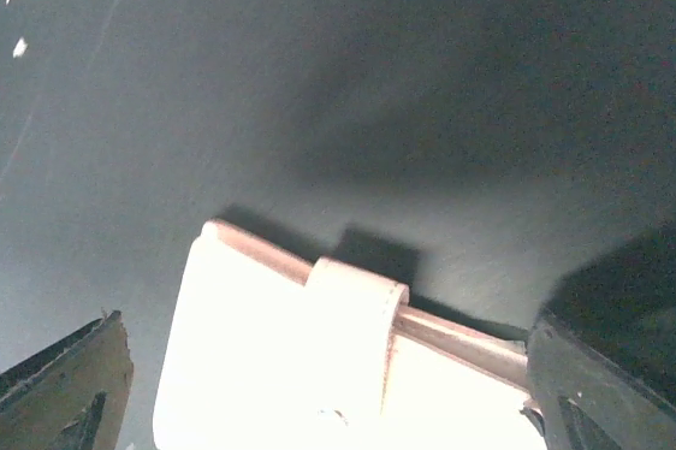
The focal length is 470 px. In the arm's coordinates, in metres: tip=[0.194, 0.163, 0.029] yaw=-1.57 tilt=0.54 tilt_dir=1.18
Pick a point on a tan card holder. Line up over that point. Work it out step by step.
Tan card holder: at (321, 382)
Going straight down, the gripper lands at: (350, 320)
Gap right in the image ≈ -0.007 m
Gap up in the image ≈ -0.018 m
Image right, in the arm's axes = (cos(yaw), sin(yaw)) = (cos(-1.57), sin(-1.57)) = (0.001, -1.000)
Image up, in the arm's axes = (-sin(yaw), cos(yaw)) = (1.000, 0.001)
Move = gap right × image right + gap up × image up = -0.007 × (0.001, -1.000) + (-0.018) × (1.000, 0.001) = (-0.018, 0.007) m
New position = tip + move = (0.194, 0.163) + (-0.018, 0.007) = (0.176, 0.170) m
Distance to move = √((-0.018)² + 0.007²) = 0.019 m
Lined up already (within 0.02 m)? 0.019 < 0.02, so yes
